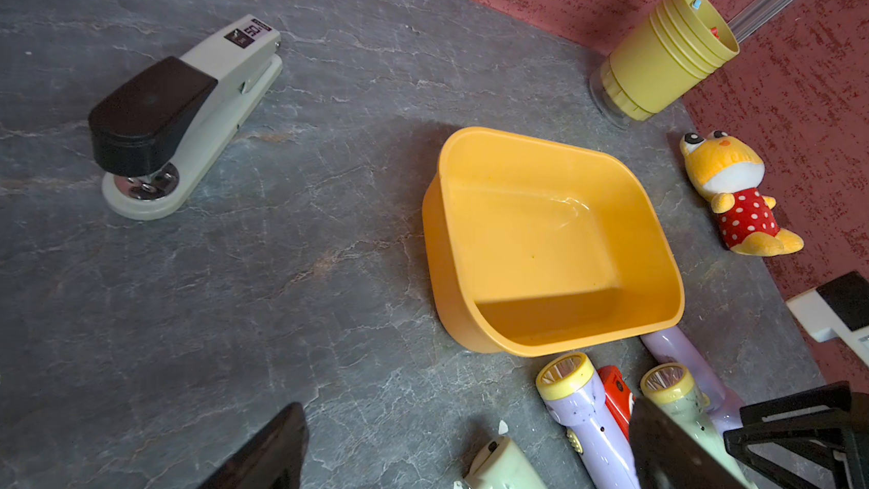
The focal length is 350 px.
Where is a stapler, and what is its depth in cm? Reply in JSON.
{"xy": [165, 125], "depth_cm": 17.1}
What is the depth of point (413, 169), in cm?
30.9
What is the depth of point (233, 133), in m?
0.241
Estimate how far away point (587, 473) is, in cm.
26.4
